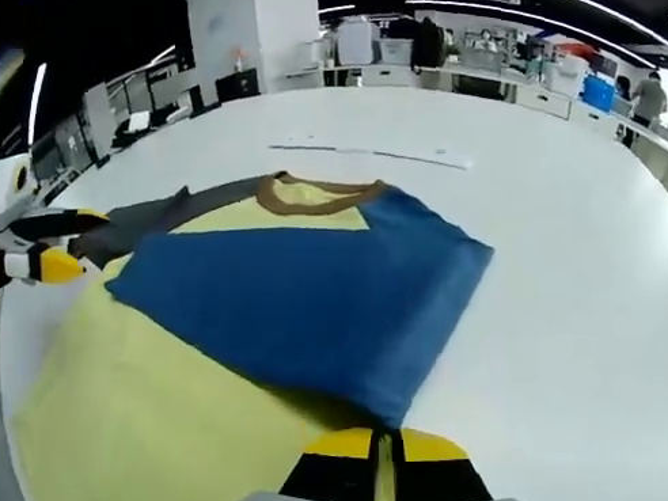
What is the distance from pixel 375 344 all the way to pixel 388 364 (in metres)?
0.014

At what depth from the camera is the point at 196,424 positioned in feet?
0.404

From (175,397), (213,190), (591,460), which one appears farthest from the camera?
(213,190)

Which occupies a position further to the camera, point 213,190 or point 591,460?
point 213,190

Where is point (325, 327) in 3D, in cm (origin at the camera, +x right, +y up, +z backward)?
(-0.5, -4.3, -15.6)

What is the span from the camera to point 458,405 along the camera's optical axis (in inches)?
4.50

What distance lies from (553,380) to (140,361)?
0.860 feet

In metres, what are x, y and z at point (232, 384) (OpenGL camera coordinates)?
(-0.058, -0.071, -0.139)

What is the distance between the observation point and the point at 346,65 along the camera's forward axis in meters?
2.063

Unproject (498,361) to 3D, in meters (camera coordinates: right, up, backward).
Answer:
(0.088, -0.059, -0.127)

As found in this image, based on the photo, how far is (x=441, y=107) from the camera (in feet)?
1.790

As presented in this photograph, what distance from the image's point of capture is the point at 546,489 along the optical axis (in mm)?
68

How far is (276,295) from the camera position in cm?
18.1

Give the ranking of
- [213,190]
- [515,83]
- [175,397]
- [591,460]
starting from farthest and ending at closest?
1. [515,83]
2. [213,190]
3. [175,397]
4. [591,460]

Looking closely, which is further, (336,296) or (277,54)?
(277,54)

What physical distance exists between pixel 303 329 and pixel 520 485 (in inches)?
5.57

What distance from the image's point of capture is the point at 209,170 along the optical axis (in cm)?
40.6

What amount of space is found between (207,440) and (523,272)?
22.7cm

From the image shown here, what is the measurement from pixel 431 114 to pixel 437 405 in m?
0.531

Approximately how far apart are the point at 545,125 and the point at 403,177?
469 millimetres

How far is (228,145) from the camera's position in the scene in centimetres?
49.2

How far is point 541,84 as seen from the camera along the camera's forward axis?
1.486 meters

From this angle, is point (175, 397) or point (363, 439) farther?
point (175, 397)
